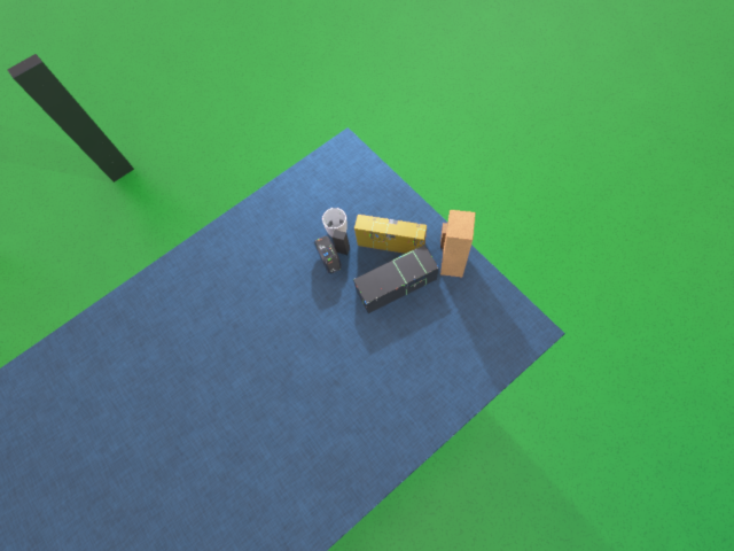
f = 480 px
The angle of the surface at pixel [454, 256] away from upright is 0°.
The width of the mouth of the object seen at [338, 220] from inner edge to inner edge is 2 inches.
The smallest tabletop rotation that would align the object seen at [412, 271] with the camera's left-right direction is 27°.
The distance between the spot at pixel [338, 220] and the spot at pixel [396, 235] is 7 inches.
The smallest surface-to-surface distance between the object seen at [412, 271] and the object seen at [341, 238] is 4 inches.
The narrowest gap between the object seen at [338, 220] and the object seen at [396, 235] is 1 inch.
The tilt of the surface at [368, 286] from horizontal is 0°.
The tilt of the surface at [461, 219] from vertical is 90°.
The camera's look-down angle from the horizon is 66°.
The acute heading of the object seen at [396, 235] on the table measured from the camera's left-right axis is 12°.
